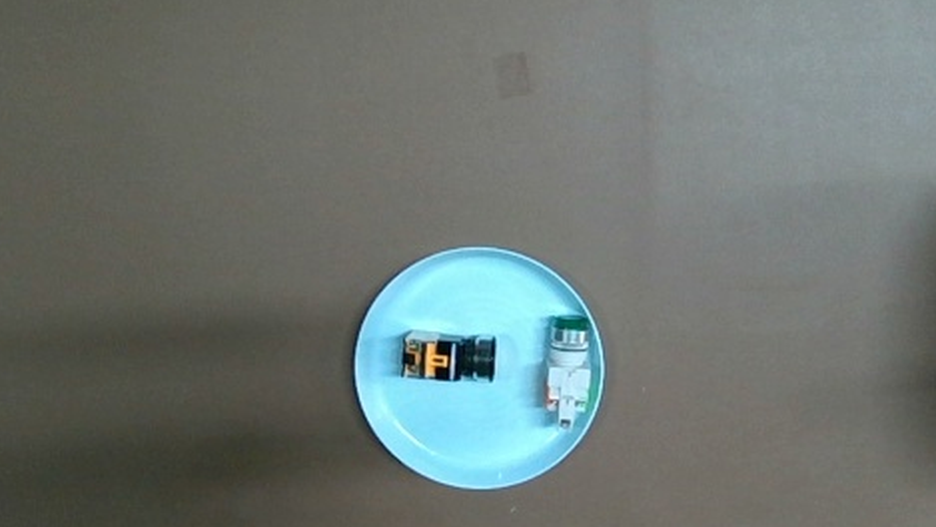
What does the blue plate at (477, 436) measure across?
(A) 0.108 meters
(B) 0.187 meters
B
